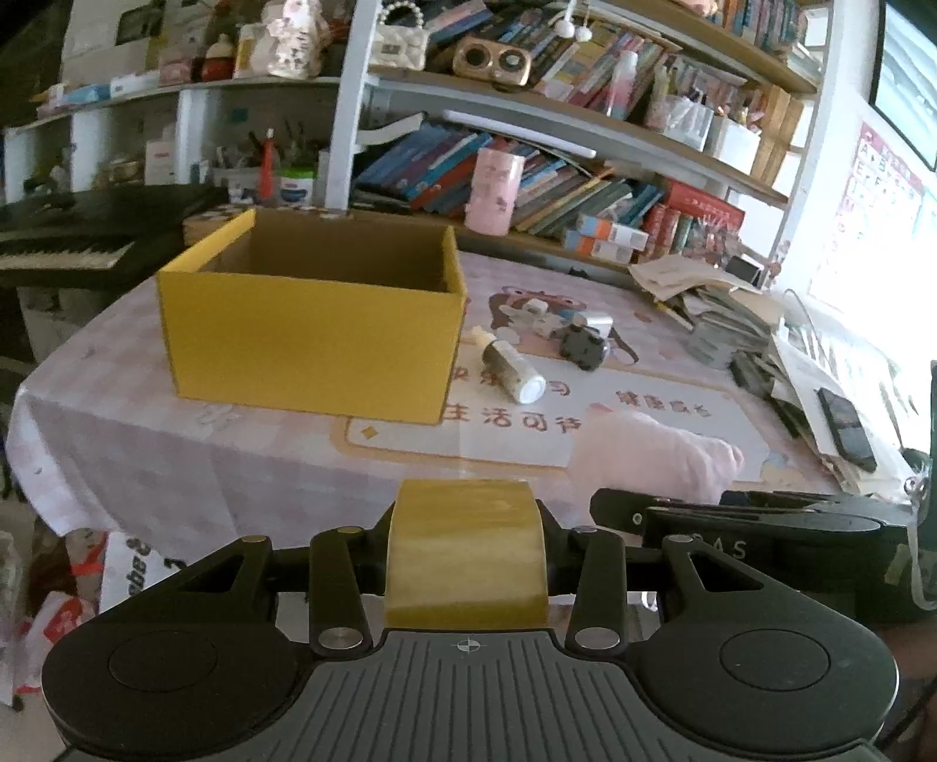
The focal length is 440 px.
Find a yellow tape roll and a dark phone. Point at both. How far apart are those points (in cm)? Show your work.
Yellow tape roll: at (467, 562), depth ≈ 8.6 cm
Dark phone: at (841, 414), depth ≈ 47.5 cm
Gap in the image plane ≈ 54.7 cm
Depth gap = 47.5 - 8.6 = 38.9 cm
Distance = √(gap in the image plane² + depth gap²) = √(54.7² + 38.9²) = 67.1 cm
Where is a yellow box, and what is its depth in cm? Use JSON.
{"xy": [287, 310], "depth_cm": 30.1}
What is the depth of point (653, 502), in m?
0.168
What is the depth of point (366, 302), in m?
0.302
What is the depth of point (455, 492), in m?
0.104
